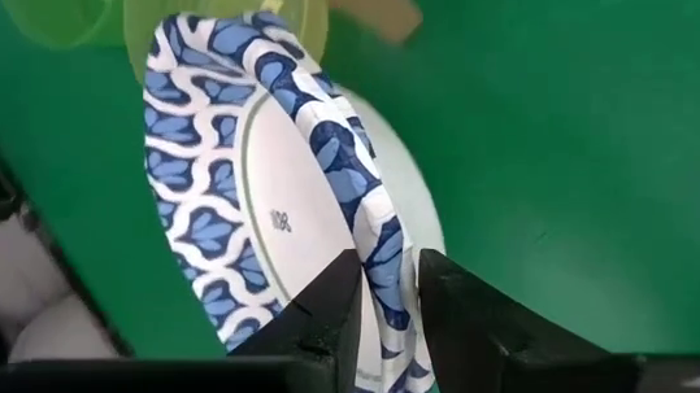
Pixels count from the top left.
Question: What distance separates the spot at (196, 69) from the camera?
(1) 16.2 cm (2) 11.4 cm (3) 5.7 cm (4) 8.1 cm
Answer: (1) 16.2 cm

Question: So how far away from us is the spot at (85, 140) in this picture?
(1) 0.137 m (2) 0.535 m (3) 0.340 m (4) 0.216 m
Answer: (3) 0.340 m

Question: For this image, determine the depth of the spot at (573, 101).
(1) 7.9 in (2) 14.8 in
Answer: (1) 7.9 in

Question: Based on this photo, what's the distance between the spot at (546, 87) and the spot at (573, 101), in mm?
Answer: 15 mm

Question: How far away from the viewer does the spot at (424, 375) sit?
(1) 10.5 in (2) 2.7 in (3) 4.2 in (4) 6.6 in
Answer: (3) 4.2 in

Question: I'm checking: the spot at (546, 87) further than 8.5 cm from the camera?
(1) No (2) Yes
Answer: (2) Yes

